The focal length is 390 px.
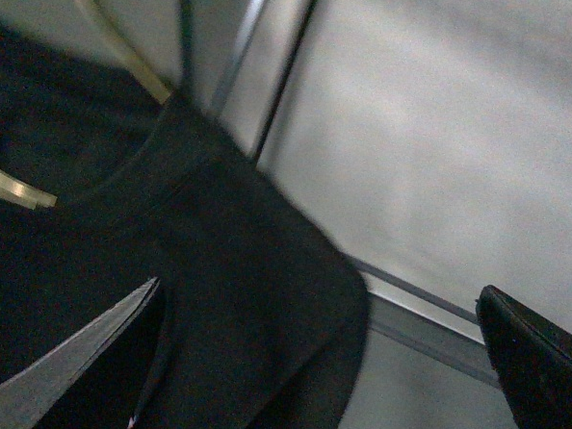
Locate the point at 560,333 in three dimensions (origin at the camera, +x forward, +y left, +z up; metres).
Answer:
(0.078, -0.057, -0.024)

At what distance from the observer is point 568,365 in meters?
0.07

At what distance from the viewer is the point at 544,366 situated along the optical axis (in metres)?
0.08

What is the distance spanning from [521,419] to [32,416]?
0.310ft

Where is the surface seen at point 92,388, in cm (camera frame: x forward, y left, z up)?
(6.7, 3.4, -3.1)

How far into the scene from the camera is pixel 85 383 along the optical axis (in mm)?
64

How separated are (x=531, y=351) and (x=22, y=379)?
0.318 feet

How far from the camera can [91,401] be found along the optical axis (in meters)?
0.07

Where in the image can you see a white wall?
(457, 132)

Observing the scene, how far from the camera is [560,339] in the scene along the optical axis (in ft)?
0.25

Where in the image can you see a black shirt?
[216,304]

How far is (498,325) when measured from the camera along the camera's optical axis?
0.09 meters

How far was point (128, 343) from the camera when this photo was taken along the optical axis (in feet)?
0.25

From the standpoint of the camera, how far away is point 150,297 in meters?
0.09
